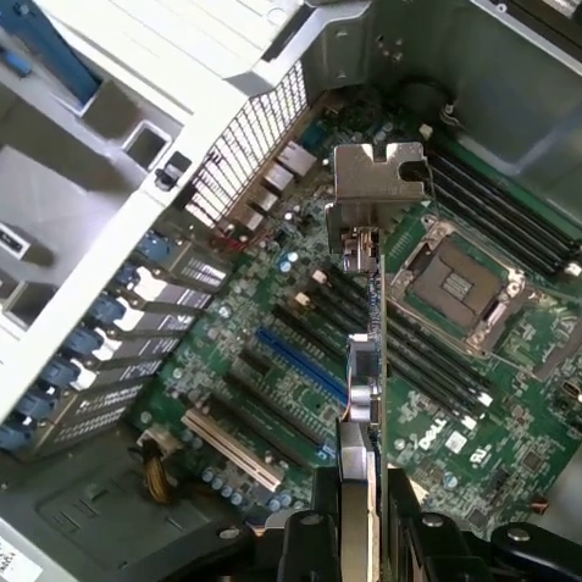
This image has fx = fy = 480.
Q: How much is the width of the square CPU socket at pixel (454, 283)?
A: About 5.6 centimetres.
